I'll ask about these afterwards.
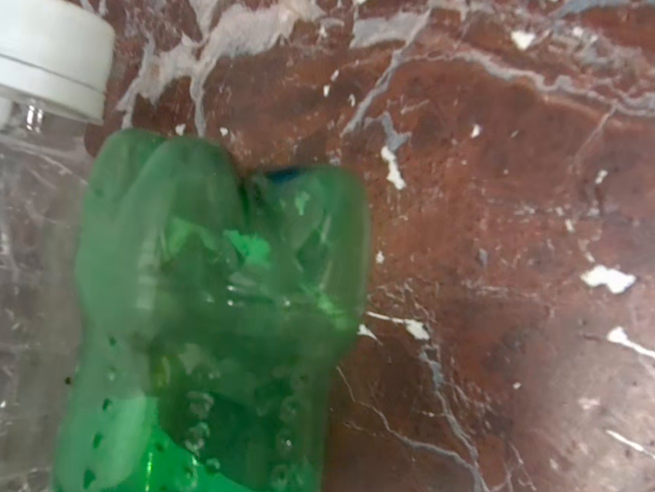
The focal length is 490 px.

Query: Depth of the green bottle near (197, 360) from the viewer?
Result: About 8.2 centimeters.
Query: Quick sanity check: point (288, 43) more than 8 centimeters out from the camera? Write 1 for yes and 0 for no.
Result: 1
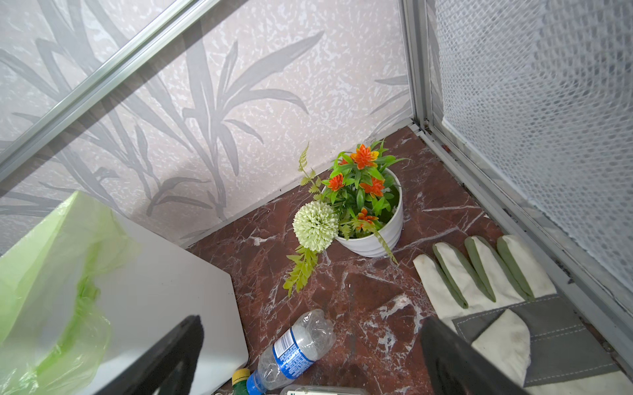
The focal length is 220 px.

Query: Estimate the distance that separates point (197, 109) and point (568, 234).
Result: It's about 64.4 centimeters.
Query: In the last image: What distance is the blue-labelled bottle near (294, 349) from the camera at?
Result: It's 32.7 centimeters away.
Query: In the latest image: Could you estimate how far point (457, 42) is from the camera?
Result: 35.0 centimeters.
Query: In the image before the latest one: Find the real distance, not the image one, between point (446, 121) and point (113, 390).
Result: They're about 9.3 centimeters apart.
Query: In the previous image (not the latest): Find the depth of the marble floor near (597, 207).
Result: That's 12.0 centimeters.
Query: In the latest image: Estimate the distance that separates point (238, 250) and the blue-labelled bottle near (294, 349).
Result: My estimate is 29.8 centimeters.
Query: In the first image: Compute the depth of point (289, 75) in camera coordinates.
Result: About 13.2 centimeters.
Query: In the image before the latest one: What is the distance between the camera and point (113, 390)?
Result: It's roughly 8.6 centimeters from the lens.
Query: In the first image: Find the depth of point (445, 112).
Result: Roughly 12.5 centimeters from the viewpoint.
